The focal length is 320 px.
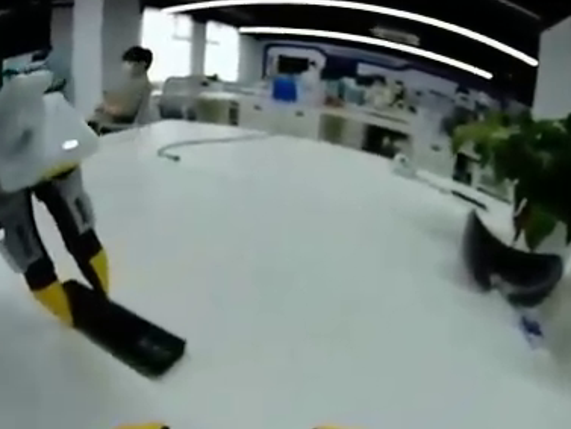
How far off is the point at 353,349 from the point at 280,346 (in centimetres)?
6.6

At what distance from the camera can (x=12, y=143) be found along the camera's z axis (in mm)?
147

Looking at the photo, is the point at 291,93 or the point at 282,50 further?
the point at 282,50

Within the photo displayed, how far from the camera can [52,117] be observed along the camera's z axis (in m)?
0.163

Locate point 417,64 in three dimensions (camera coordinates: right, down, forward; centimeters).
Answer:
(245.6, -280.3, 508.0)

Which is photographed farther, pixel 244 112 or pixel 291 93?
pixel 291 93

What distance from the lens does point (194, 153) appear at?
0.796 m

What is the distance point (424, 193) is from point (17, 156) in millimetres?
804

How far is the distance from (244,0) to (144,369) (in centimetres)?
572.1

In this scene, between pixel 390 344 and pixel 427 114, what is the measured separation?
3.335 m

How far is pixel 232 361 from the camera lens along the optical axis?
0.753 feet

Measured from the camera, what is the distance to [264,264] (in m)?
0.365

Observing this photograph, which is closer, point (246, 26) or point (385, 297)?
point (385, 297)

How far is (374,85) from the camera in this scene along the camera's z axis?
525.8 centimetres

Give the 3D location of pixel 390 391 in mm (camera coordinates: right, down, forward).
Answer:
(90, 137, 222)

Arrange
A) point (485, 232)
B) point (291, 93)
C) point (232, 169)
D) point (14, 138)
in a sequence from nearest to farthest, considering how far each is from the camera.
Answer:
1. point (14, 138)
2. point (485, 232)
3. point (232, 169)
4. point (291, 93)

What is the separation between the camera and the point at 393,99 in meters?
5.184

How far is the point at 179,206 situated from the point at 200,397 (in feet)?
1.111

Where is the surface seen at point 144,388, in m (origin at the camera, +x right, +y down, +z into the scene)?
(-0.100, 0.124, 0.189)

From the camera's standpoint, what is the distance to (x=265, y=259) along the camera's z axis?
373mm

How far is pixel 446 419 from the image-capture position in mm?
198

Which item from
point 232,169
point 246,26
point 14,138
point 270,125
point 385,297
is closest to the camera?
point 14,138

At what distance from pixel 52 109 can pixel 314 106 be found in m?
3.053
